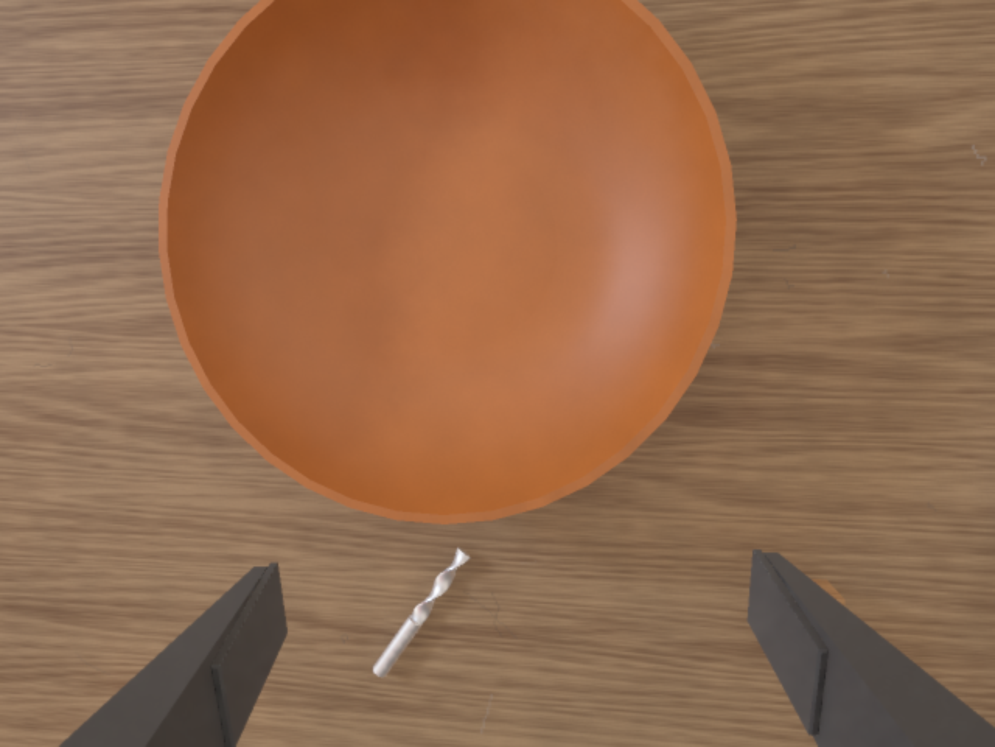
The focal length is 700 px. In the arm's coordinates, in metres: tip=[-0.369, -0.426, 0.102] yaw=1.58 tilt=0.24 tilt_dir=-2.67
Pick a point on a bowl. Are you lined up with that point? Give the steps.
Bowl: at (446, 245)
Spot straight below the gripper: (543, 482)
Offset right in the image ≈ -0.034 m
Offset up in the image ≈ 0.080 m
Image right, in the arm's axes = (cos(yaw), sin(yaw)) = (cos(1.58), sin(1.58)) = (-0.009, 1.000)
Image up, in the arm's axes = (-sin(yaw), cos(yaw)) = (-1.000, -0.009)
Move = offset right × image right + offset up × image up = -0.034 × (-0.009, 1.000) + 0.080 × (-1.000, -0.009) = (-0.080, -0.035) m
New position = tip + move = (-0.369, -0.426) + (-0.080, -0.035) = (-0.449, -0.461) m
Distance to move = √((-0.080)² + (-0.035)²) = 0.087 m
Lined up (within 0.02 m)? 0.087 ≥ 0.02, so no
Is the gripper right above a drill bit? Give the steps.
Drill bit: at (418, 617)
Spot straight below the gripper: (543, 482)
Offset right in the image ≈ -0.051 m
Offset up in the image ≈ -0.059 m
Image right, in the arm's axes = (cos(yaw), sin(yaw)) = (cos(1.58), sin(1.58)) = (-0.009, 1.000)
Image up, in the arm's axes = (-sin(yaw), cos(yaw)) = (-1.000, -0.009)
Move = offset right × image right + offset up × image up = -0.051 × (-0.009, 1.000) + (-0.059) × (-1.000, -0.009) = (0.059, -0.050) m
New position = tip + move = (-0.369, -0.426) + (0.059, -0.050) = (-0.310, -0.476) m
Distance to move = √(0.059² + (-0.050)²) = 0.077 m
Lined up (within 0.02 m)? 0.077 ≥ 0.02, so no
